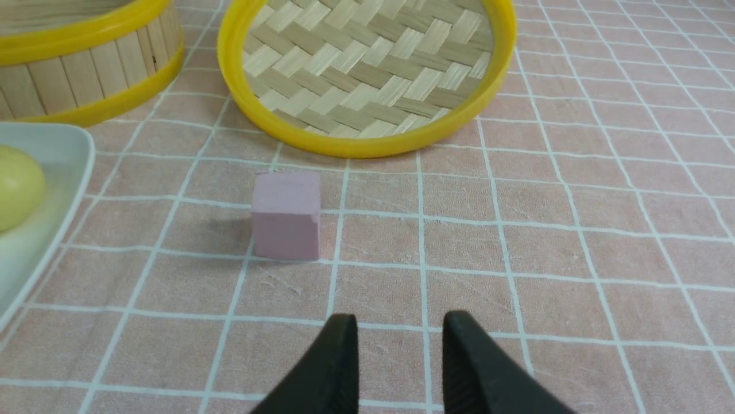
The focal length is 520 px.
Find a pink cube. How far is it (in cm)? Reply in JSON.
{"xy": [287, 194], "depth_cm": 26.8}
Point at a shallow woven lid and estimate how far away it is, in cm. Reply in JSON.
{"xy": [363, 66], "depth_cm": 40.7}
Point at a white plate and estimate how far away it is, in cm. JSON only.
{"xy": [60, 144], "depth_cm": 31.0}
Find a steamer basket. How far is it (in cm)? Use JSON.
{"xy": [93, 50], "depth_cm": 33.6}
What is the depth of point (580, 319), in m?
0.265
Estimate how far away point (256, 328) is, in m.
0.249
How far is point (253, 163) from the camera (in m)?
0.341
